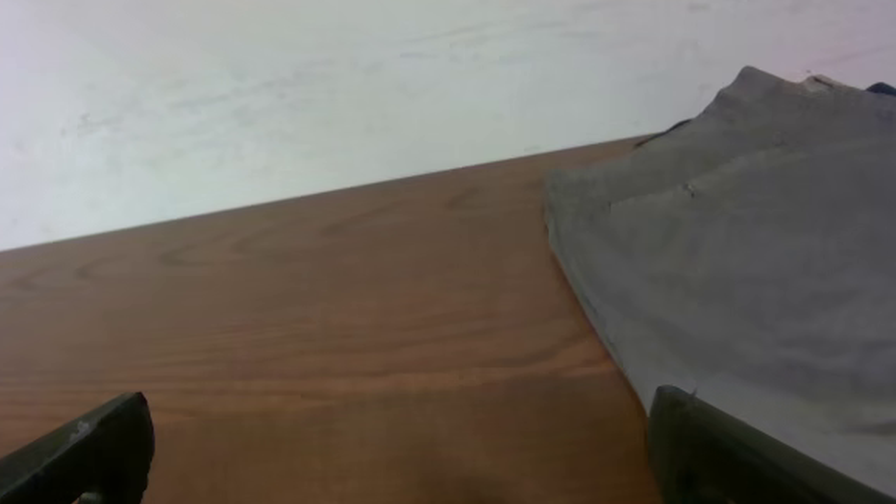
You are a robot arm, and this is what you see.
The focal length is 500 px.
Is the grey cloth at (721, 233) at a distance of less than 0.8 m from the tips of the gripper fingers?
Yes

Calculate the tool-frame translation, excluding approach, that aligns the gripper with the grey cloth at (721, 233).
0.220 m to the right, 0.061 m down

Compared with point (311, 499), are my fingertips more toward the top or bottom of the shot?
Top

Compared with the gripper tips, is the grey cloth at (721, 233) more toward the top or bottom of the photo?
Top

